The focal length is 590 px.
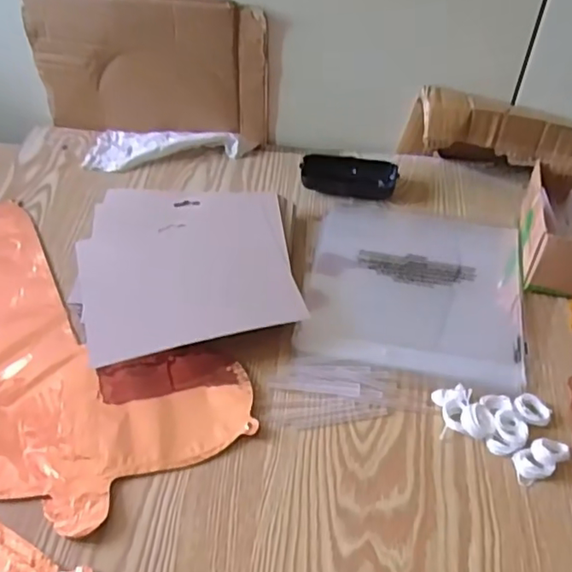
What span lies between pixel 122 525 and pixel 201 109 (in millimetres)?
512

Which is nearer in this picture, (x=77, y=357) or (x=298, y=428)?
(x=298, y=428)

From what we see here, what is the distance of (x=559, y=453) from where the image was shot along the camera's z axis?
0.452 meters

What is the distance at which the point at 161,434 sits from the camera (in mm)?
469

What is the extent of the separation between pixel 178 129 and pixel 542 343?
50.9 cm

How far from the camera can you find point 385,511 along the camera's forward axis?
42.8 cm

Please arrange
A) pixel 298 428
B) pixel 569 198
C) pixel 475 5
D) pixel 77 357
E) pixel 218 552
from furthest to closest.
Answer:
pixel 475 5
pixel 569 198
pixel 77 357
pixel 298 428
pixel 218 552

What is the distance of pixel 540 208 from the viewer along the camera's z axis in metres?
0.565

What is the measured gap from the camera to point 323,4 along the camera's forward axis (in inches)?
28.68

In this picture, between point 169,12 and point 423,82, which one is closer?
point 169,12

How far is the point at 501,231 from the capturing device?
0.650m

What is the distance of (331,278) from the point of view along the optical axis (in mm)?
586

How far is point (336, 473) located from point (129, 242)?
1.050 ft

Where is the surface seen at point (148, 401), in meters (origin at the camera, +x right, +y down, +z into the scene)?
(-0.117, 0.099, 0.495)

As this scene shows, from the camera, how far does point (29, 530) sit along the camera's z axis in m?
0.415

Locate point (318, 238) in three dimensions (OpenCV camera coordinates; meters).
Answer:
(0.035, -0.051, 0.634)

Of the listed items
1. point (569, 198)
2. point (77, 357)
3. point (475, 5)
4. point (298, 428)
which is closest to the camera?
point (298, 428)

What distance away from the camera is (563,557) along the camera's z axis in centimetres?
40.7

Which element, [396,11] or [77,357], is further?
[396,11]

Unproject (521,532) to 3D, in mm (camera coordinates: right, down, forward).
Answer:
(169, 177, 419)

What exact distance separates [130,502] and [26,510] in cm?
7.6

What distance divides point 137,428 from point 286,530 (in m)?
0.147

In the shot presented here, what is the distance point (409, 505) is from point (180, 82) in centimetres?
55.0
